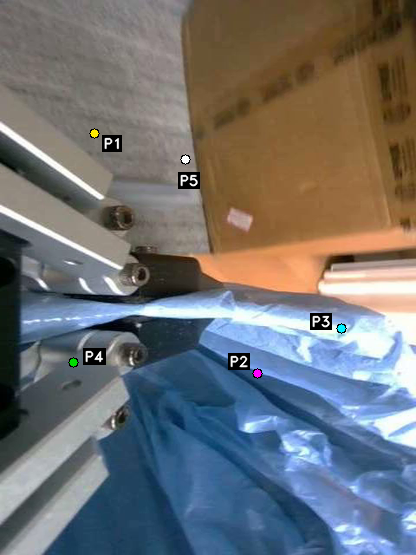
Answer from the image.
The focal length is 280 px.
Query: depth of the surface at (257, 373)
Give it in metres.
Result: 0.200
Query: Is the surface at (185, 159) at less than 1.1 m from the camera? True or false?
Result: true
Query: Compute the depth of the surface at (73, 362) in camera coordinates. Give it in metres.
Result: 0.086
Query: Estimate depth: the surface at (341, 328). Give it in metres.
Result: 0.119
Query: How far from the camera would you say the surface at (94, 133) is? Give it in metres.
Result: 0.485
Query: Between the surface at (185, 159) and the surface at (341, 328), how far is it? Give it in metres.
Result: 0.534
